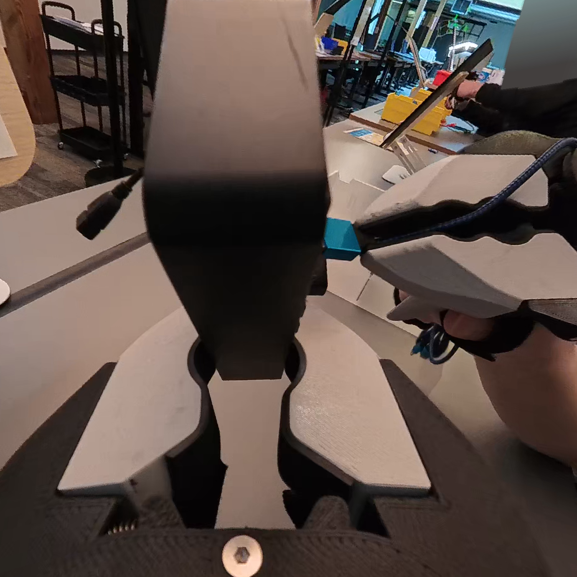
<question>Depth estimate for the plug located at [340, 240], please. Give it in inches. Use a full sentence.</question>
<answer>The camera depth at the plug located at [340, 240] is 4.6 inches.</answer>
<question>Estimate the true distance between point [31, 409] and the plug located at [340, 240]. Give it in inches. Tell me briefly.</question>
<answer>Point [31, 409] and the plug located at [340, 240] are 11.4 inches apart.</answer>
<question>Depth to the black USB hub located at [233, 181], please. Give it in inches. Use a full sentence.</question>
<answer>The z-distance from the camera to the black USB hub located at [233, 181] is 1.7 inches.</answer>
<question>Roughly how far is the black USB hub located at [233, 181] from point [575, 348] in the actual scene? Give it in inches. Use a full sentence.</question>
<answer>Measured in 3D, the distance from the black USB hub located at [233, 181] to point [575, 348] is 13.5 inches.</answer>
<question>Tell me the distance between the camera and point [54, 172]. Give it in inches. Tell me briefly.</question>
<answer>From the lens, point [54, 172] is about 78.2 inches away.</answer>
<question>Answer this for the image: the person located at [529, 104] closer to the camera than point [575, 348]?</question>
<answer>No</answer>
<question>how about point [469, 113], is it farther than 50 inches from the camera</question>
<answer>Yes</answer>
